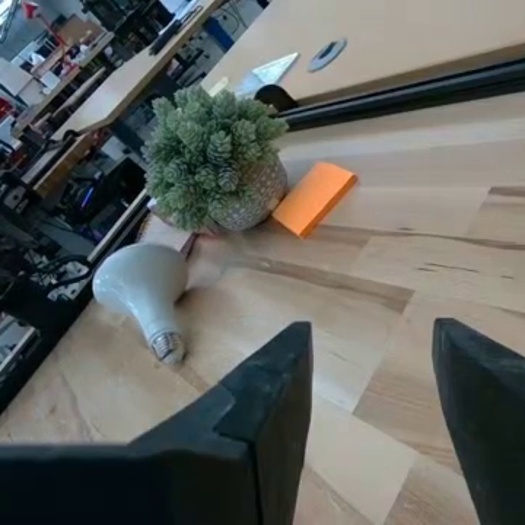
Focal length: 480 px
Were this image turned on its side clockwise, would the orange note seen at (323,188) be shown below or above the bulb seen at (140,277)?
Below
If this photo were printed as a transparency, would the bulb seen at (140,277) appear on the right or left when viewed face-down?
Right
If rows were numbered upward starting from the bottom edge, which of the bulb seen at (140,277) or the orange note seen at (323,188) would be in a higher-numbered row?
The orange note
